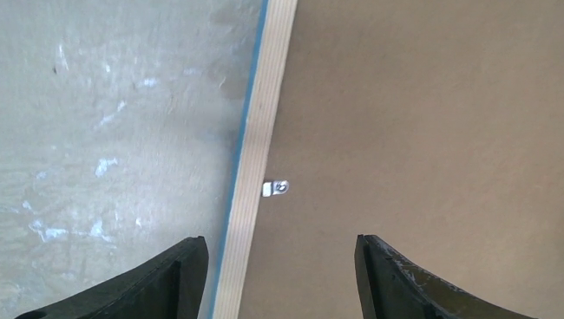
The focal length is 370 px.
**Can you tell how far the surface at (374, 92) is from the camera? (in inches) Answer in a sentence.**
The surface at (374, 92) sits 8.8 inches from the camera.

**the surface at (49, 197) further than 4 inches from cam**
Yes

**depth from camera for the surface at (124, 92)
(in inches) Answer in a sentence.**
The depth at the surface at (124, 92) is 7.8 inches.

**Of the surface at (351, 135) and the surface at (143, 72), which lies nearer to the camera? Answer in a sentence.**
From the camera's viewpoint, the closer of the surface at (351, 135) and the surface at (143, 72) is the surface at (143, 72).

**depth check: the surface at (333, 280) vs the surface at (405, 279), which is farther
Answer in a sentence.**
Checking the surface at (333, 280) against the surface at (405, 279), the farther from the camera turns out to be the surface at (333, 280).

